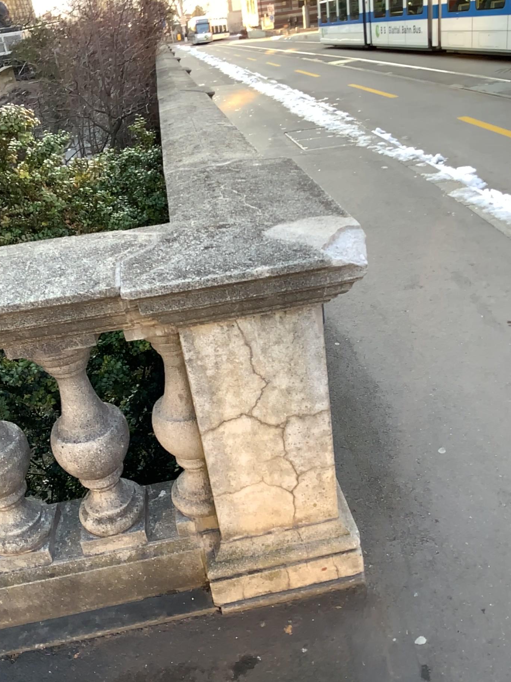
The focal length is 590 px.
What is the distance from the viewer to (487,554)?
178 cm

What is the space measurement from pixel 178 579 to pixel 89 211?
1.90 m

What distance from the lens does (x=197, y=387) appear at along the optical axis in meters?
1.47

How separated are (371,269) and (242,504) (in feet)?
7.97

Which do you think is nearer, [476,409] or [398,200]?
[476,409]

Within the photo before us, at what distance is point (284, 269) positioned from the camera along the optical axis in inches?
46.7

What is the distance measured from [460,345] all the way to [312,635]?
1.68m

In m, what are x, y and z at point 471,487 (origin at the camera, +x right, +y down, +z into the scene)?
(0.74, 0.50, 2.03)

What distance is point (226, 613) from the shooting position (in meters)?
1.72

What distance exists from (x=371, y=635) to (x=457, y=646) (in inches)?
8.7

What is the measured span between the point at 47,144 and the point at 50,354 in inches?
79.6

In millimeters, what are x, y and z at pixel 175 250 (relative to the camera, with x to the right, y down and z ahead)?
(-172, -195, 1270)

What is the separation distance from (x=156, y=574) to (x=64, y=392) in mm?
644

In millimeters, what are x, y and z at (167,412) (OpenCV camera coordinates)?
(-237, 191, 1586)

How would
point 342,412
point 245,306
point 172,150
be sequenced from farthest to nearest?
point 342,412
point 172,150
point 245,306

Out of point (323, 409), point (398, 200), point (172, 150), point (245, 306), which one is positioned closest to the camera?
point (245, 306)

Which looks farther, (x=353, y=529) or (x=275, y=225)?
(x=353, y=529)

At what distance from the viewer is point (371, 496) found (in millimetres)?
2049

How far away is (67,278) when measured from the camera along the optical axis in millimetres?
1215

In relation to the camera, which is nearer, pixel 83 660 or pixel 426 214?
pixel 83 660

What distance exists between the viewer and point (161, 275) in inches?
46.7

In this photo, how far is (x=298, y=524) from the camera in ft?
5.53

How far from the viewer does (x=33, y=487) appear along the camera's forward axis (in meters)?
2.73
